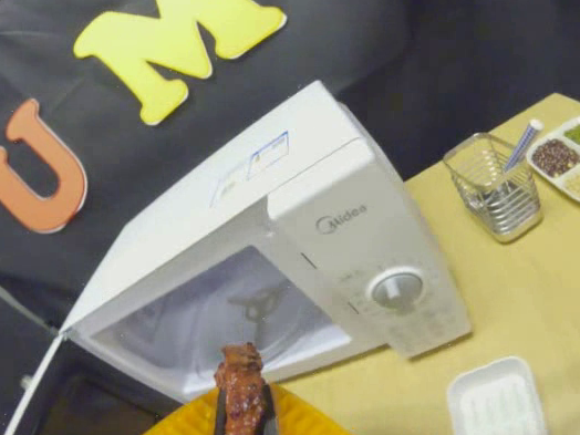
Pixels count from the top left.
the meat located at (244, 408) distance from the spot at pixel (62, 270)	912 mm.
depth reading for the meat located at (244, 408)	104 mm.
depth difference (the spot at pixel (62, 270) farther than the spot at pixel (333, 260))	553 mm.
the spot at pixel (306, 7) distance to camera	535 mm.
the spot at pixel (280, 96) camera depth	626 mm.
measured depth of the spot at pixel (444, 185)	558 mm.
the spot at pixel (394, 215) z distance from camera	224 mm.
